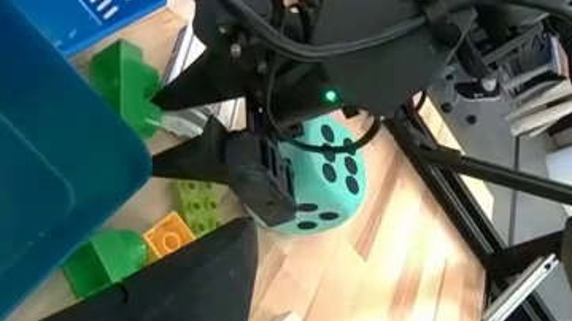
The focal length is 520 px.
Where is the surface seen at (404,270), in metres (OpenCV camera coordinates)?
(0.139, 0.130, 0.591)

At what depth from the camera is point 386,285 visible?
0.556 m

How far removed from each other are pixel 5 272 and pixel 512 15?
31.5cm

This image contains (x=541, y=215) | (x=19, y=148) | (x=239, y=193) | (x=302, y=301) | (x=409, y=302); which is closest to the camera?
(x=239, y=193)

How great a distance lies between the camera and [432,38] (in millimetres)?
250

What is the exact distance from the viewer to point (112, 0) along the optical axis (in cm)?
39.8

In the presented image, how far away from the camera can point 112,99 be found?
0.368 metres

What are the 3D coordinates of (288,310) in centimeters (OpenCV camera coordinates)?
(0.4, 12.5, 43.8)

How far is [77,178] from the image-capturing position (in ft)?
1.101

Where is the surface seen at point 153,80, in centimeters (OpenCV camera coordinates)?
(-9.5, -5.9, 39.9)

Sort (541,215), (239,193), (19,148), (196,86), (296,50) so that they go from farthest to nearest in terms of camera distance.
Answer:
(541,215), (196,86), (19,148), (239,193), (296,50)

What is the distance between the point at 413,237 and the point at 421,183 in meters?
0.101

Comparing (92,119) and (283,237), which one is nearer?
(92,119)

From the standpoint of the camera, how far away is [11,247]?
12.20 inches

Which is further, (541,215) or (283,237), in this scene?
(541,215)

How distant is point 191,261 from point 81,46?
0.278 metres

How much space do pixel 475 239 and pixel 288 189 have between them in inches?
20.67

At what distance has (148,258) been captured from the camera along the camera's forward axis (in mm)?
343

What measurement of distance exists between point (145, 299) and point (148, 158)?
0.246 meters

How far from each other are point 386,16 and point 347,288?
0.320 metres

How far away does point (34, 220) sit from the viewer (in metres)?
0.323

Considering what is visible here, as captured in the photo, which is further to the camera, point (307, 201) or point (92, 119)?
point (307, 201)

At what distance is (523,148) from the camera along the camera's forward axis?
414.9cm
